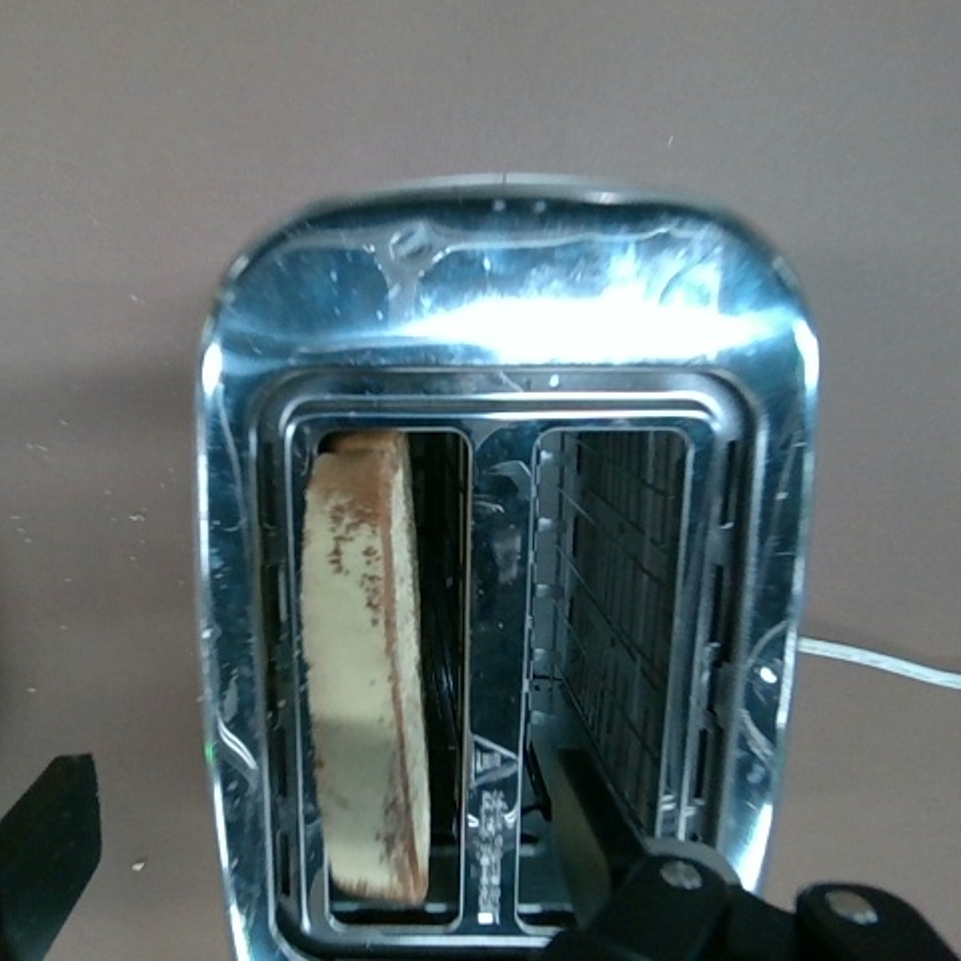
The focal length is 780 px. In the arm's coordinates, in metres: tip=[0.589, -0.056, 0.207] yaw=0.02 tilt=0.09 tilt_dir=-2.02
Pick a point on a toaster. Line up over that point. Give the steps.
Toaster: at (583, 359)
Spot straight below the gripper: (327, 755)
Error right in the picture ~ 0.059 m
Error up in the picture ~ 0.083 m
Picture right, in the arm's axes = (cos(yaw), sin(yaw)) = (cos(0.02), sin(0.02)) = (1.000, 0.020)
Picture up, in the arm's axes = (-sin(yaw), cos(yaw)) = (-0.020, 1.000)
Move = error right * picture right + error up * picture up = 0.059 * (1.000, 0.020) + 0.083 * (-0.020, 1.000) = (0.057, 0.084) m
Goal = tip + move = (0.589, -0.056) + (0.057, 0.084) = (0.646, 0.028) m
Length of the move = sqrt(0.057**2 + 0.084**2) = 0.102 m
Lined up before moving (within 0.02 m)? 0.102 >= 0.02, so no
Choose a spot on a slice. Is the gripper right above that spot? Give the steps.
Slice: at (361, 625)
Spot straight below the gripper: (327, 755)
Error right in the picture ~ 0.009 m
Error up in the picture ~ 0.030 m
Picture right, in the arm's axes = (cos(yaw), sin(yaw)) = (cos(0.02), sin(0.02)) = (1.000, 0.020)
Picture up, in the arm's axes = (-sin(yaw), cos(yaw)) = (-0.020, 1.000)
Move = error right * picture right + error up * picture up = 0.009 * (1.000, 0.020) + 0.030 * (-0.020, 1.000) = (0.008, 0.030) m
Goal = tip + move = (0.589, -0.056) + (0.008, 0.030) = (0.597, -0.026) m
Length of the move = sqrt(0.008**2 + 0.030**2) = 0.031 m
Lined up (within 0.02 m)? 0.031 >= 0.02, so no
